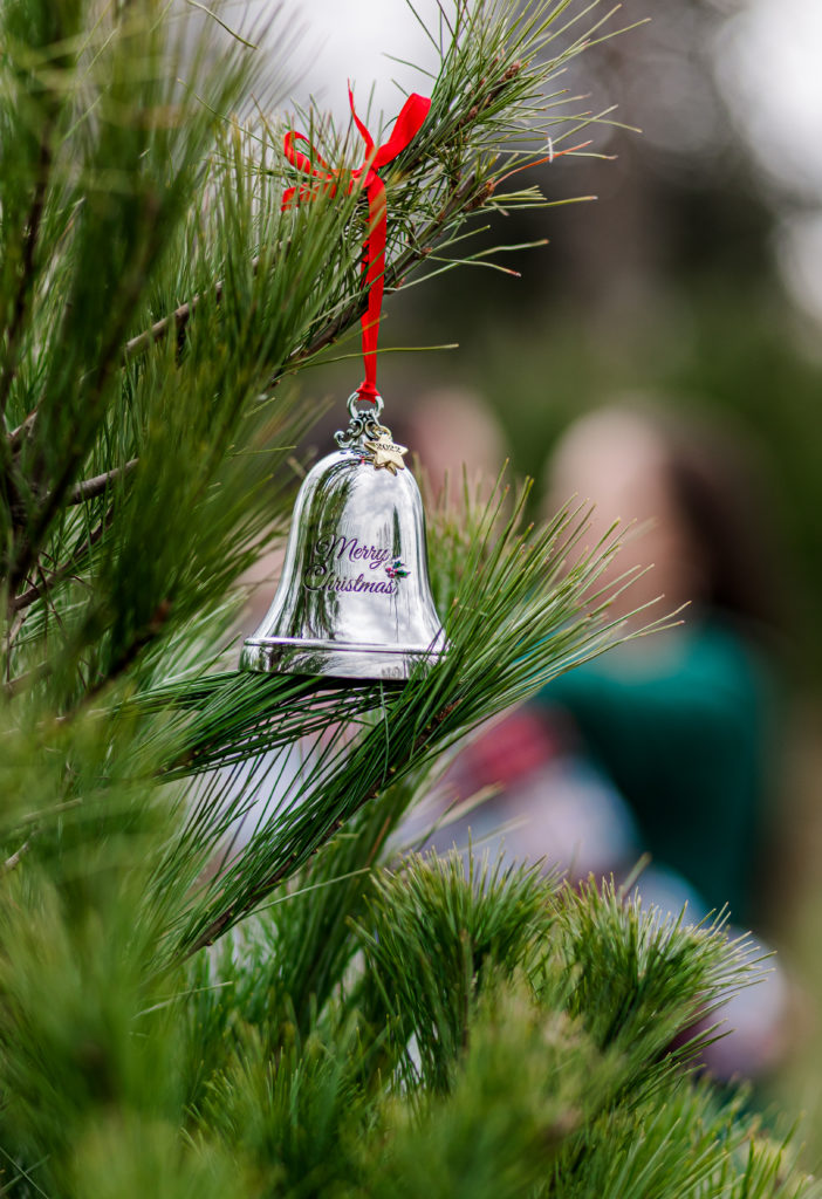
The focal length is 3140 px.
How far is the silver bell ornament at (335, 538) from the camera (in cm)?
103.3
